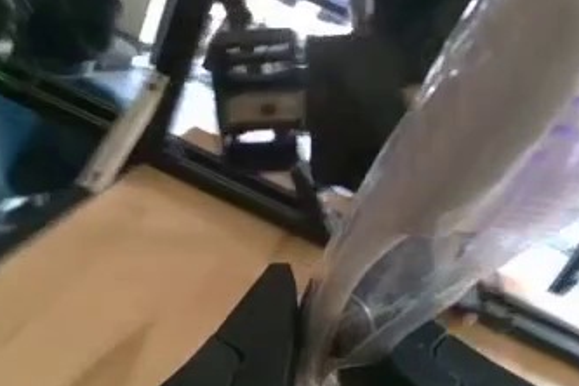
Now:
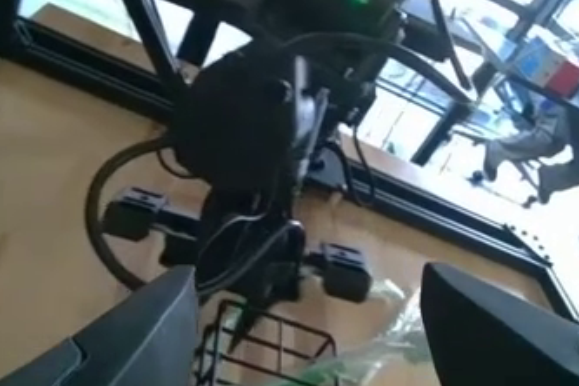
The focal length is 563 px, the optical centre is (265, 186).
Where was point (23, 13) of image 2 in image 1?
[175, 132]
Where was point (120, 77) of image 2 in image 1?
[257, 190]
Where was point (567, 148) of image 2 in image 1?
out of view
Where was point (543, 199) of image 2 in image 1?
out of view
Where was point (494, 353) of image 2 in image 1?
on the gripper
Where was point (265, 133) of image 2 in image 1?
moved
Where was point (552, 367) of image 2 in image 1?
on the gripper
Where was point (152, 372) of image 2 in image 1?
on the gripper
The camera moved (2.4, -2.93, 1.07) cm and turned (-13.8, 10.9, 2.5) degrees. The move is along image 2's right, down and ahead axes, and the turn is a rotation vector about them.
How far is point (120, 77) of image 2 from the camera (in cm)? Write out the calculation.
In image 1: (257, 190)
Lens distortion: small
With the camera's turn undone = (257, 190) rotated by (13.8, -10.9, -2.5) degrees = (143, 53)
Disparity in y = 53 - 77 = -24 px
Pixels from centre = 53 - 186 = -133 px
Depth = (focal length * move down - pixels from centre * move ahead) / disparity = (563 * (-2.93) - (-133) * 1.07) / (-24) = (-1649.59 - (-142.31)) / (-24) = -1507.28 / (-24) = 62.8 cm
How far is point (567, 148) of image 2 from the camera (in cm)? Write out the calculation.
In image 1: out of view, so can't triangulate
Depth by eye ≈ 292.1 cm
